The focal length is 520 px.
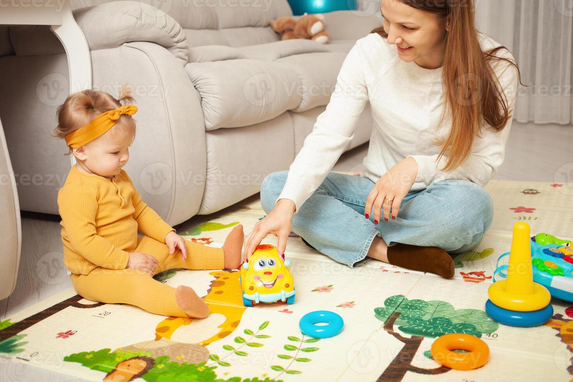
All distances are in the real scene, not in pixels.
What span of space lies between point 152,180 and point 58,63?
0.39m

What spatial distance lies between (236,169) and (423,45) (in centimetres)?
66

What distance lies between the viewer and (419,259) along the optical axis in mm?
1034

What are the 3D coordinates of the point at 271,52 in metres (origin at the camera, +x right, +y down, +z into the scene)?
(-0.05, -0.51, 1.90)

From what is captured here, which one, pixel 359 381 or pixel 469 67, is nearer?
pixel 359 381

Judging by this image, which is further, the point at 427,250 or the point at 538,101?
the point at 538,101

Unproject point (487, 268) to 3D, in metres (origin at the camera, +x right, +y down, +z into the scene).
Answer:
(0.41, 0.16, 1.05)

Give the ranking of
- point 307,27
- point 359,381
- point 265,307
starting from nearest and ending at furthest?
point 359,381 < point 265,307 < point 307,27

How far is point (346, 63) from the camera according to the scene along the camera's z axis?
110 cm

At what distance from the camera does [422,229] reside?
3.30 feet

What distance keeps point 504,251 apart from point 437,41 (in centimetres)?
50

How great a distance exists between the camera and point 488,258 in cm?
111

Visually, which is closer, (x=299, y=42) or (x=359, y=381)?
(x=359, y=381)

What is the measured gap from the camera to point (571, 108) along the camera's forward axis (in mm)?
2672

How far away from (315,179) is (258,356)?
1.26 ft

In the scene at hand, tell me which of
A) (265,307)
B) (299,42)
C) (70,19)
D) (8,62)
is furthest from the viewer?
(299,42)

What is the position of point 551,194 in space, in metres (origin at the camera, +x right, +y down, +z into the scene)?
(0.80, 0.01, 1.56)

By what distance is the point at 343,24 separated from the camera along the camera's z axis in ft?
8.82

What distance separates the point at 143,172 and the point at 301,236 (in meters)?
0.41

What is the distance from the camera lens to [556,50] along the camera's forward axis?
2670 millimetres

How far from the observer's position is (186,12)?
2.15 m

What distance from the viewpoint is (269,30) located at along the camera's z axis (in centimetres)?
265

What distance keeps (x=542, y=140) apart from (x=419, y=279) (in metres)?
1.66
